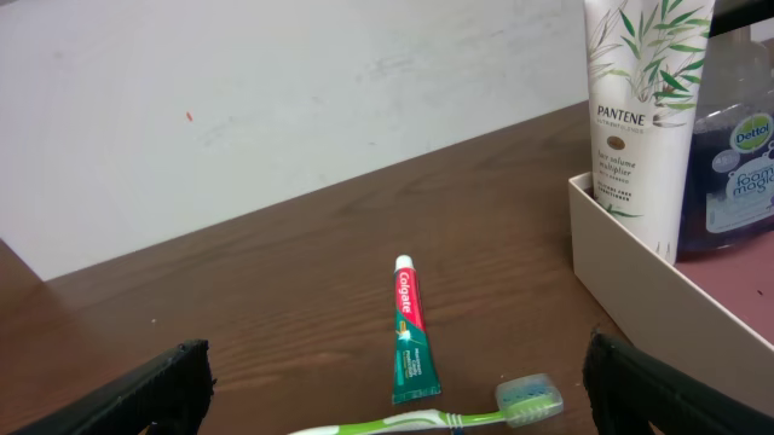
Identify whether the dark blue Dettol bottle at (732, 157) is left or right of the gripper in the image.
right

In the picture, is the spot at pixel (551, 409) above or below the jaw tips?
below

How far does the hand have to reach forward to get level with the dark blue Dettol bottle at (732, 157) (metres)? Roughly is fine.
about 0.16 m

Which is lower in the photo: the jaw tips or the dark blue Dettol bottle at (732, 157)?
the jaw tips

